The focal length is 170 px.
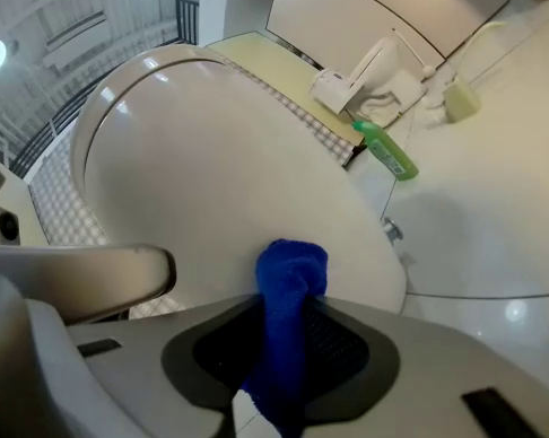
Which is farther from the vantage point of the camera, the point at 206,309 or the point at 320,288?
the point at 320,288

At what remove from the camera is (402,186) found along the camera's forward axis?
41.8cm

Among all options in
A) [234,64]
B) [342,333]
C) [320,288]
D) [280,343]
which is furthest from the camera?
[234,64]

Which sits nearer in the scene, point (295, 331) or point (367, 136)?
point (295, 331)

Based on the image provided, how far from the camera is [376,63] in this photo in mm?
684

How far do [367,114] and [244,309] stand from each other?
58.77 inches

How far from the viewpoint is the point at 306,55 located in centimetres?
134.5

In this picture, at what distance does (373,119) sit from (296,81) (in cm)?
72.6

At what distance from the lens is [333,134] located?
3.780 ft

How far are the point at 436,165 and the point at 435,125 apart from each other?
0.845 feet

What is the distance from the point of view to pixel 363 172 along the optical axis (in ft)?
2.634

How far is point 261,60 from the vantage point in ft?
3.875

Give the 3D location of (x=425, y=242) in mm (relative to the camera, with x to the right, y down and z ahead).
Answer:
(283, 47, 254)

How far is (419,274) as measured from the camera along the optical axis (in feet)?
0.747

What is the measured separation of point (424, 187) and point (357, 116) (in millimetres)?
1251

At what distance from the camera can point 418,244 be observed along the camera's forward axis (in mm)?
265

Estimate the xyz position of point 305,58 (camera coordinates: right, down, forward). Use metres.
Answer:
(0.297, -1.675, 1.337)

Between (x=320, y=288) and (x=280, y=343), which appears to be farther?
(x=320, y=288)

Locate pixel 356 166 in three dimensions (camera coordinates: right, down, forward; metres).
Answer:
(0.515, -0.330, 0.973)

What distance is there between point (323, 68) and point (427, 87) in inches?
43.82

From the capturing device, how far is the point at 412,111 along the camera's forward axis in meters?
0.704

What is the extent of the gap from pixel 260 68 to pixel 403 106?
117.2cm

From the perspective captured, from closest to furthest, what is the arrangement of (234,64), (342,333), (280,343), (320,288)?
(342,333)
(280,343)
(320,288)
(234,64)
